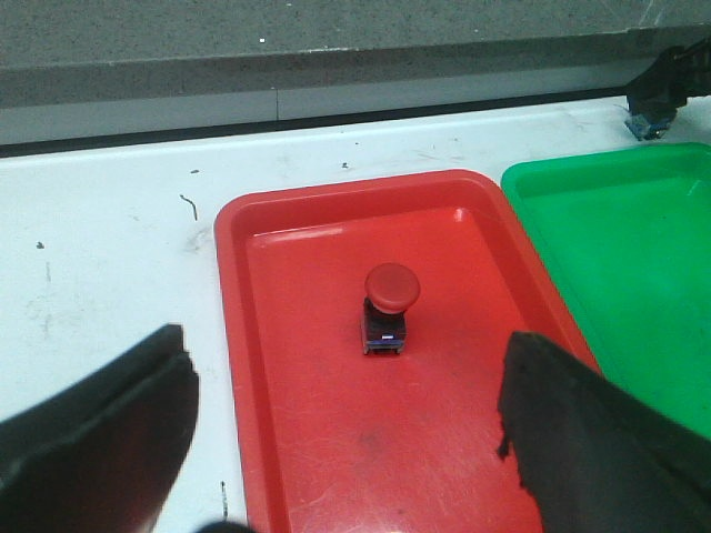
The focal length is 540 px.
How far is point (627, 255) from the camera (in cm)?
50.6
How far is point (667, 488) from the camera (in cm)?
6.5
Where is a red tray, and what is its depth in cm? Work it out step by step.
Pixel: (359, 443)
Edge pixels: (233, 380), (583, 340)
Span in the image = sqrt((583 - 233)^2 + (380 - 340)^2) = 352 px
Actual span ≈ 25.9 cm
Depth = focal length * actual span / span in the image = 540 * 25.9 / 352 = 39.7 cm
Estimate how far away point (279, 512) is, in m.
0.341
